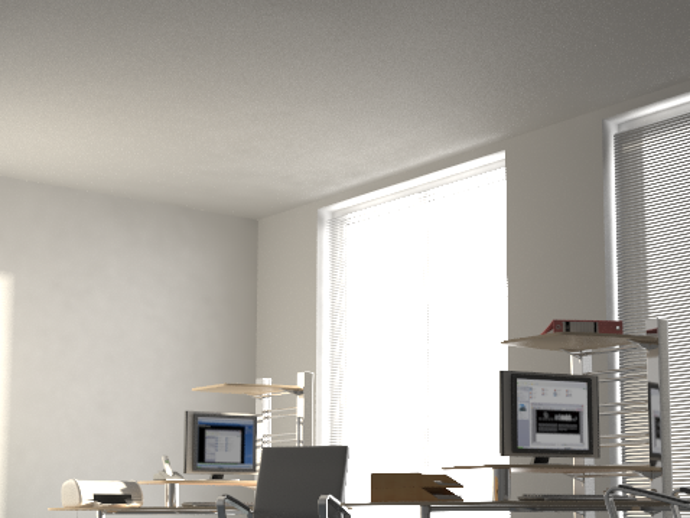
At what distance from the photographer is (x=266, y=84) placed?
703 centimetres

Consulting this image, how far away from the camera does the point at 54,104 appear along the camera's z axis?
7429mm

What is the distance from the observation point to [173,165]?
864cm

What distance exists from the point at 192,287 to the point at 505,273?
272cm

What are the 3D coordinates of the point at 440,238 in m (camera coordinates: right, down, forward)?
(0.65, -0.13, 8.64)

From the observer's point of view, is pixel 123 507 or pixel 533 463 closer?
pixel 533 463

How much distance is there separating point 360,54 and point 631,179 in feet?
5.76

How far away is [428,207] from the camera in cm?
879

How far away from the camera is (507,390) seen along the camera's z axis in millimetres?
5554

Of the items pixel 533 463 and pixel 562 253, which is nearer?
pixel 533 463

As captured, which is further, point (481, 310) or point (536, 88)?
point (481, 310)

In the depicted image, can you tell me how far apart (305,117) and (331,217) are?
2079mm

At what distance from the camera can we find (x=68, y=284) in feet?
30.0

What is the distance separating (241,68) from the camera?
6.80 m

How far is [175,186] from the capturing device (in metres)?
9.20

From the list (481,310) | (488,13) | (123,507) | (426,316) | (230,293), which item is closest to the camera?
(488,13)

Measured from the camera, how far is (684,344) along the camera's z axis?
22.1 ft

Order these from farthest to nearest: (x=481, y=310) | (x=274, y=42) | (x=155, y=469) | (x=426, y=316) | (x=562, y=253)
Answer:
(x=155, y=469) > (x=426, y=316) > (x=481, y=310) > (x=562, y=253) > (x=274, y=42)

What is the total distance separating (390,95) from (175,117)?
1.32m

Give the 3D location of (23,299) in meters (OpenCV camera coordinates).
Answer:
(-2.19, 0.28, 8.91)

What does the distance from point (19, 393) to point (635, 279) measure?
4267 millimetres

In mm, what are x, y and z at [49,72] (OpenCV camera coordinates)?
(-1541, -969, 6912)

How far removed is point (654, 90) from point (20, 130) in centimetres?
376
